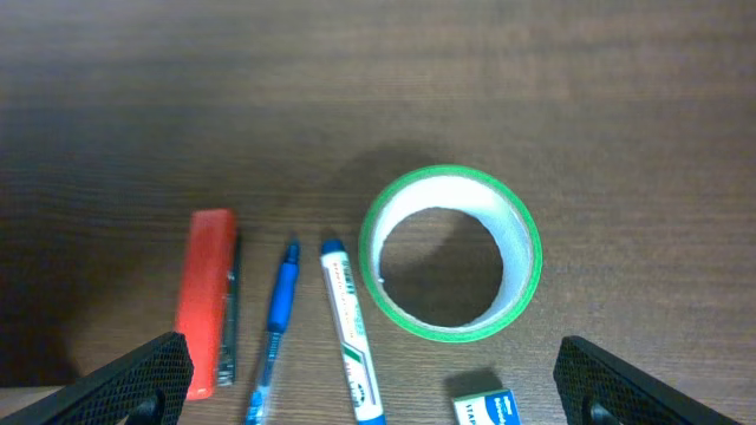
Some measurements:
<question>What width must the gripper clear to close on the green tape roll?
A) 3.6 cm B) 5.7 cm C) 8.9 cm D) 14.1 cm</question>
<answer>C</answer>
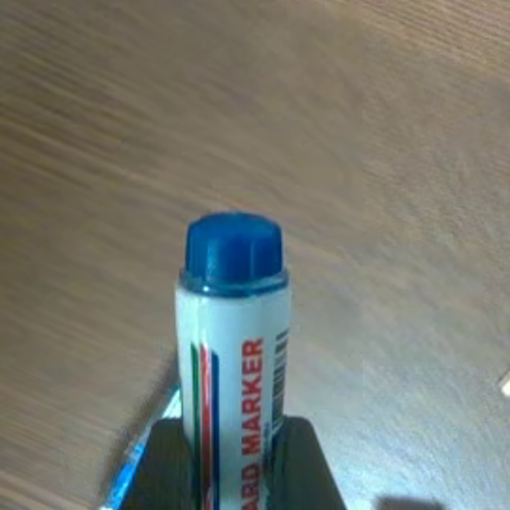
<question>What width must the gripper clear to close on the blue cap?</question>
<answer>1.2 cm</answer>
